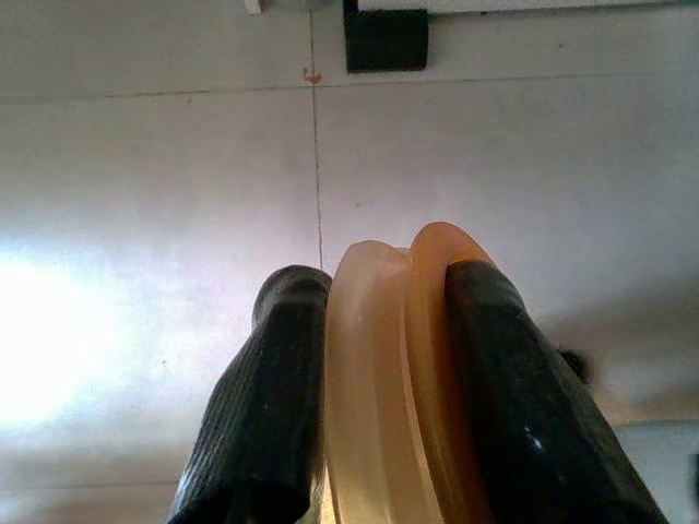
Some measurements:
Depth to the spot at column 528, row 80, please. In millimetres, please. 639 millimetres
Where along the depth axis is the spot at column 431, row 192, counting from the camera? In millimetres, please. 645 millimetres
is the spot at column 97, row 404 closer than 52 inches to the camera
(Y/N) Y
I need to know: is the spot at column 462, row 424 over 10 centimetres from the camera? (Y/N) N
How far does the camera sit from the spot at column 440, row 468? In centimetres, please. 6.1 centimetres
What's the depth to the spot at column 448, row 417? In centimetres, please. 6.5 centimetres
